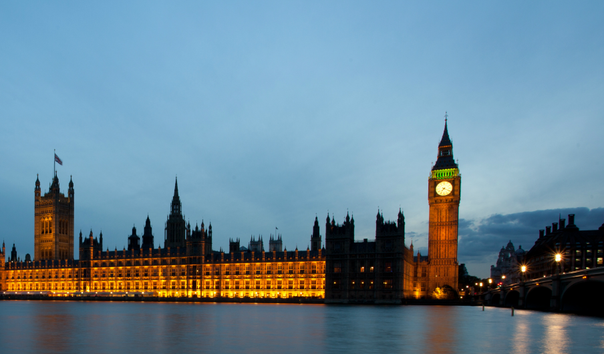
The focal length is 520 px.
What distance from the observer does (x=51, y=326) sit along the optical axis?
48615mm

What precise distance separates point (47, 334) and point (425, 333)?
3111 centimetres

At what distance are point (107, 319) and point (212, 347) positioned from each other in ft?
101

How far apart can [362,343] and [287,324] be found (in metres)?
18.2

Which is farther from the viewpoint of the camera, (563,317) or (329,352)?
(563,317)

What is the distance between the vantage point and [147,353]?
30461 millimetres

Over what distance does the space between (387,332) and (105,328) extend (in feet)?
82.9

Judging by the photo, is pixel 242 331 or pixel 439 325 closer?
pixel 242 331

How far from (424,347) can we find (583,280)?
39.6 meters

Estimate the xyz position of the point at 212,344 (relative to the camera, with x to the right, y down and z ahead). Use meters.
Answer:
(-6.08, 11.33, 35.15)

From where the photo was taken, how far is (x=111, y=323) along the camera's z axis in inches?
2083

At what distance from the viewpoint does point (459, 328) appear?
162 feet

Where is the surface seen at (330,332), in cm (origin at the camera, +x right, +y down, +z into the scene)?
(242, 1326, 4441)

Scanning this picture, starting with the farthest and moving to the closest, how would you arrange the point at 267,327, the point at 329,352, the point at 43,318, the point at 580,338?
the point at 43,318 → the point at 267,327 → the point at 580,338 → the point at 329,352

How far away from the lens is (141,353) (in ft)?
99.8

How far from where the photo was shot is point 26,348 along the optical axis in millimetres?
32542

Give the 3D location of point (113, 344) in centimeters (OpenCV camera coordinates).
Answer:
(-1263, 1121, 3471)

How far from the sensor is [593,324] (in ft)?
177

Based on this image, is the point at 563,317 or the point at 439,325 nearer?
the point at 439,325

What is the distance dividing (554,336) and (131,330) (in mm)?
34877

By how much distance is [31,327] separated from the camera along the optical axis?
4838 cm

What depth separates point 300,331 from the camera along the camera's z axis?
4501cm

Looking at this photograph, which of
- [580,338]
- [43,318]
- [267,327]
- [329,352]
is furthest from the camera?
[43,318]
